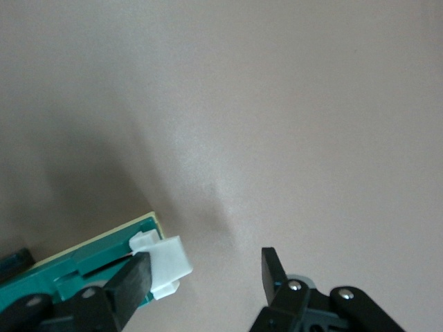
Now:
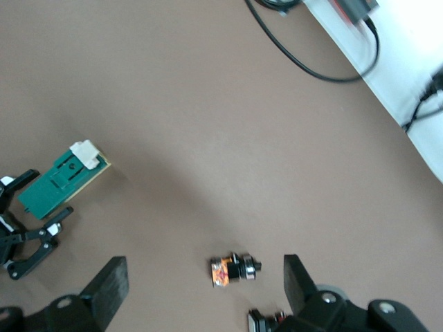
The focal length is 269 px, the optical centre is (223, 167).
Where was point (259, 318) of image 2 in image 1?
out of view
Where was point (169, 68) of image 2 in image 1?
[323, 122]
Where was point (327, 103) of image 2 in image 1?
out of view
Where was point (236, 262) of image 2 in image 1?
out of view
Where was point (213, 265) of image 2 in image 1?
out of view
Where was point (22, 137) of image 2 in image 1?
[15, 163]
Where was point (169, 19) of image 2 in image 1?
[347, 45]
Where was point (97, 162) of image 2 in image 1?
[177, 283]
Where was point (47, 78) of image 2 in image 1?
[112, 63]
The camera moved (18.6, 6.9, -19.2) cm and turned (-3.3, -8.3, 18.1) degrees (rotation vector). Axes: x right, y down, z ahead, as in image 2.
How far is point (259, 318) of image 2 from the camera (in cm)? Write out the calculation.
Same point in image 1: out of view, so can't triangulate
Estimated depth ≈ 40.7 cm
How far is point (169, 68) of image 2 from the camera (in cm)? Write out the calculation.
Same point in image 1: (323, 122)
Lens distortion: small
With the camera's turn undone = (323, 122) rotated by (3.3, 8.3, -18.1) degrees = (348, 65)
Disparity in x = 348 - 169 = 179 px
Pixels from centre = 348 - 223 = 125 px
Depth = (focal length × move right - pixels from centre × move ahead) / disparity = (269 × 18.6 - 125 × (-19.2)) / 179 = (5003.4 - (-2400)) / 179 = 7403.4 / 179 = 41.4 cm
